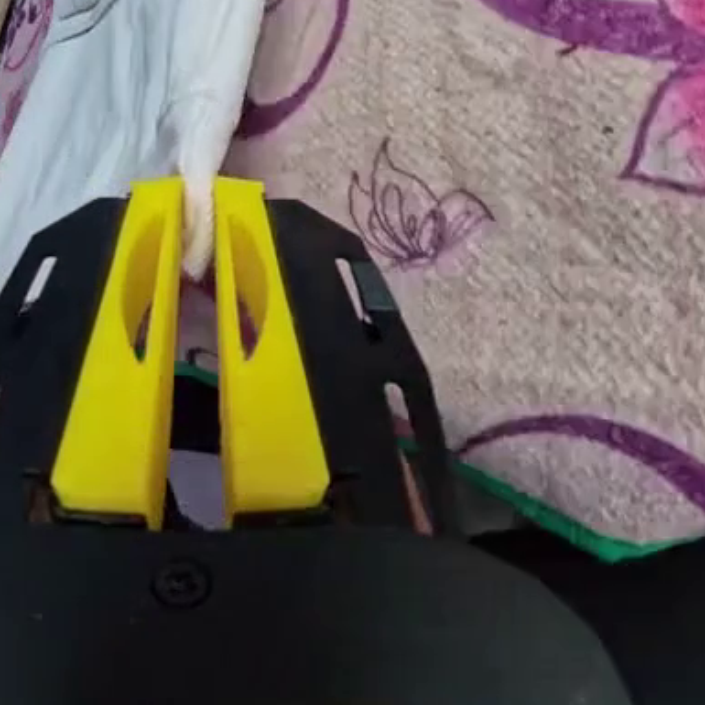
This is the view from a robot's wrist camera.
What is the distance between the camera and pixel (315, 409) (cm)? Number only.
7.7

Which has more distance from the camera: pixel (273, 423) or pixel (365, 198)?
pixel (365, 198)

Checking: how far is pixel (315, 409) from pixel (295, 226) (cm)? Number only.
4.1

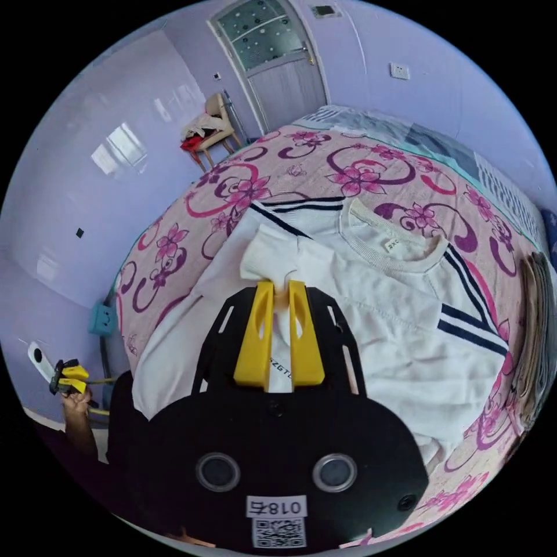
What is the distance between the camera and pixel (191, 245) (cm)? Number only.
34.4

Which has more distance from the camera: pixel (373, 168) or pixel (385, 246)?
pixel (373, 168)

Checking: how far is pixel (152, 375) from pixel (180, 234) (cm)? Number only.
34.3

